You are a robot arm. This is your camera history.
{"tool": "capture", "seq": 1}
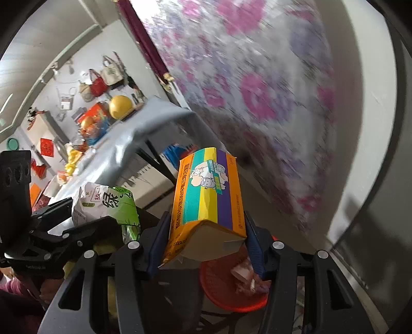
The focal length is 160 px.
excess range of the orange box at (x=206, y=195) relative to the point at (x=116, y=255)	36 millimeters
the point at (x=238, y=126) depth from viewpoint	468 millimeters
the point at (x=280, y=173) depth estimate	317 millimeters
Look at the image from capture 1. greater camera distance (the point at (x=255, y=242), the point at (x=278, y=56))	the point at (x=278, y=56)
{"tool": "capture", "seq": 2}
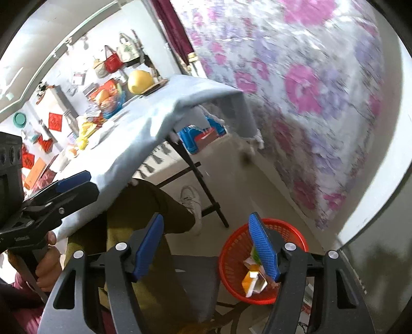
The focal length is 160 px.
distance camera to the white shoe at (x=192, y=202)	710 millimeters
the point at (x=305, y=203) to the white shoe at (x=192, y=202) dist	481 millimeters
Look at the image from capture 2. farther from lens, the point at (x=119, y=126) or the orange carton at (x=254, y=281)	the point at (x=119, y=126)
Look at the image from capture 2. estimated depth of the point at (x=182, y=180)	1039 millimeters
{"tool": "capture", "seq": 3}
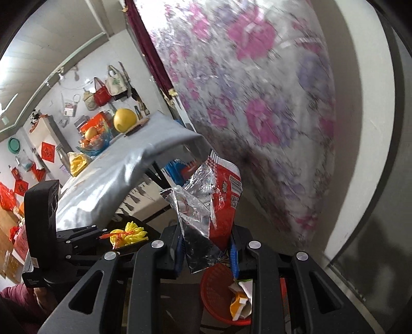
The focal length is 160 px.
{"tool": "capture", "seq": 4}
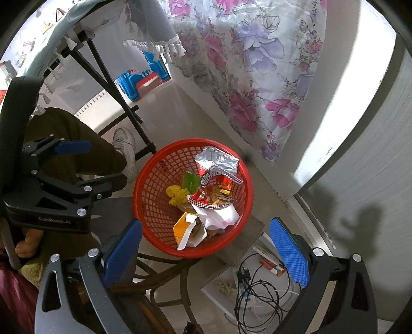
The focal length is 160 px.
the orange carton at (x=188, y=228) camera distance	249 millimeters
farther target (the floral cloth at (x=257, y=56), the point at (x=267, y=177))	the point at (x=267, y=177)
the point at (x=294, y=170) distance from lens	422 millimeters
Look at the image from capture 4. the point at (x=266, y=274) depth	459 millimeters
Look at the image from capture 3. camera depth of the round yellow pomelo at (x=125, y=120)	700 millimeters
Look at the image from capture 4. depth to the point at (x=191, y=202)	285 millimeters
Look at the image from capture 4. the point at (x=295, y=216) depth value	556 millimeters
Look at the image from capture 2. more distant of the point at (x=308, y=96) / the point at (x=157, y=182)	the point at (x=157, y=182)
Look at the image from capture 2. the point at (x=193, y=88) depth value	222 millimeters
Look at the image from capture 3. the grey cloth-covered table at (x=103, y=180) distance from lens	283 millimeters
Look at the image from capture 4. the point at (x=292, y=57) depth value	132 millimeters
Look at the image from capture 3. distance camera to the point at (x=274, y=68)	162 millimeters
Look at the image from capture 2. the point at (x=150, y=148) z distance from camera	217 millimeters
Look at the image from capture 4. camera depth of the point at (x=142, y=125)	939 millimeters
